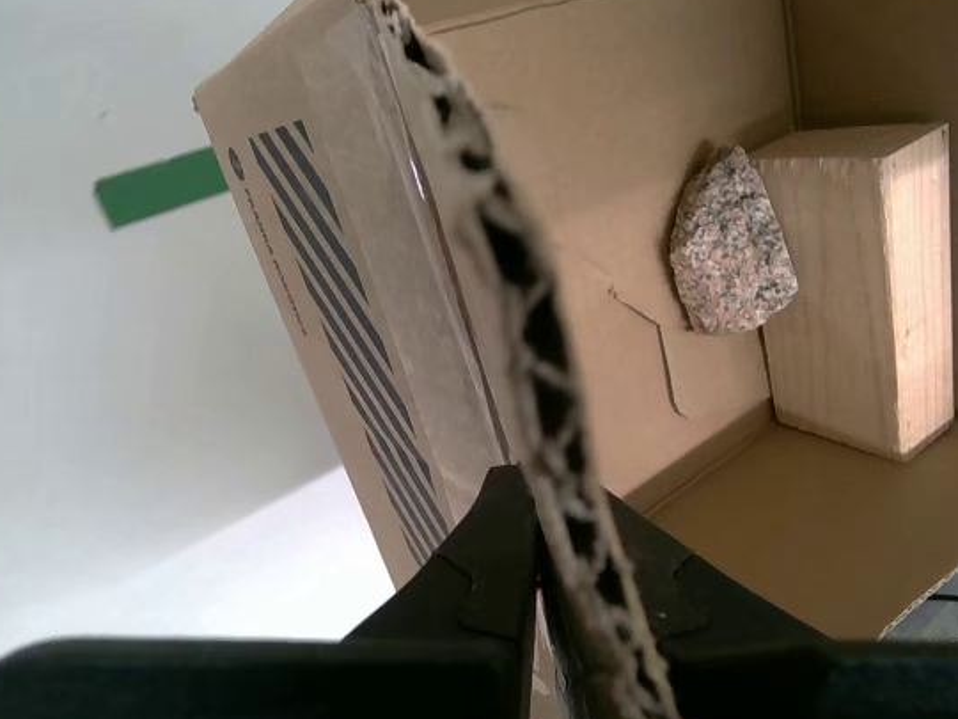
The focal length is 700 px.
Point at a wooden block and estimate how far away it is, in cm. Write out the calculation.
Pixel: (861, 370)
Endpoints: (849, 131), (861, 448)
Size in pixels = sqrt((861 - 849)**2 + (448 - 131)**2) = 317 px
Actual size ~ 12.2 cm
Depth = focal length * actual size / size in pixels = 700 * 12.2 / 317 = 26.9 cm
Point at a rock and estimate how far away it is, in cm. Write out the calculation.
Pixel: (735, 277)
Endpoints: (701, 170), (751, 329)
Size in pixels = sqrt((751 - 701)**2 + (329 - 170)**2) = 167 px
Actual size ~ 6.2 cm
Depth = focal length * actual size / size in pixels = 700 * 6.2 / 167 = 26.0 cm
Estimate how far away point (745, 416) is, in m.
0.300
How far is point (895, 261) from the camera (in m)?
0.236
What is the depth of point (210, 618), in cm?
20.1
